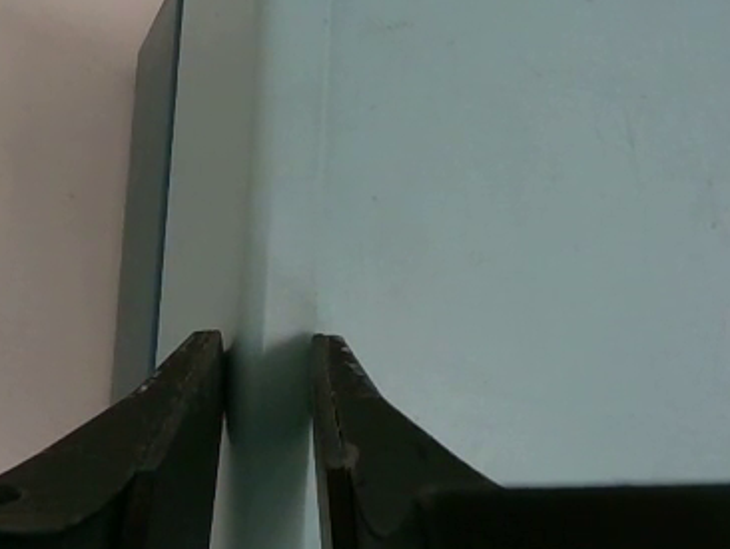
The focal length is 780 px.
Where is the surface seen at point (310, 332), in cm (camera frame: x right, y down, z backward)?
(-1.1, 1.1, -14.7)

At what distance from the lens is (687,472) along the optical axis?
19.3cm

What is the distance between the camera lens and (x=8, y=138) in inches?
11.03

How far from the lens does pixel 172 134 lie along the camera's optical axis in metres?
0.230

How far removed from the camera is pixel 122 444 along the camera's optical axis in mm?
88

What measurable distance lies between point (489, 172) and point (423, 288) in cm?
3.2

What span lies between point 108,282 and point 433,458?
0.230 metres

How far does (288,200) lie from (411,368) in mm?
45

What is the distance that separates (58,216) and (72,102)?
45 millimetres

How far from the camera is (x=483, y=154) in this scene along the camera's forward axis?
180 millimetres

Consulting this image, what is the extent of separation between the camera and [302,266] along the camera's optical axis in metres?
0.148

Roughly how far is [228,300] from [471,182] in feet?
0.205

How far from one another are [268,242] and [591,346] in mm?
84

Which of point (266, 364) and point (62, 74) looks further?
point (62, 74)

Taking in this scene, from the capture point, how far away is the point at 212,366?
0.124 m

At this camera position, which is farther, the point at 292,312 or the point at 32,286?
the point at 32,286

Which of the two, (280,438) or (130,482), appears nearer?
(130,482)

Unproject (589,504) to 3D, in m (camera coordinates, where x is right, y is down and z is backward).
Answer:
(0.010, 0.010, -0.035)

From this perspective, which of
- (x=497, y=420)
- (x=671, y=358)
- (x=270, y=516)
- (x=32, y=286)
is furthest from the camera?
(x=32, y=286)

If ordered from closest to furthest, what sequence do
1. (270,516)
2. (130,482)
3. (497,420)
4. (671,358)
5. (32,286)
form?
1. (130,482)
2. (270,516)
3. (497,420)
4. (671,358)
5. (32,286)

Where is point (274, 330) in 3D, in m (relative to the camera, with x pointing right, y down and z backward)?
(-0.017, 0.010, -0.144)

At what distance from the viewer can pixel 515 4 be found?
189 mm

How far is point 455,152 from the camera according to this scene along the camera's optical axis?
17.7 cm
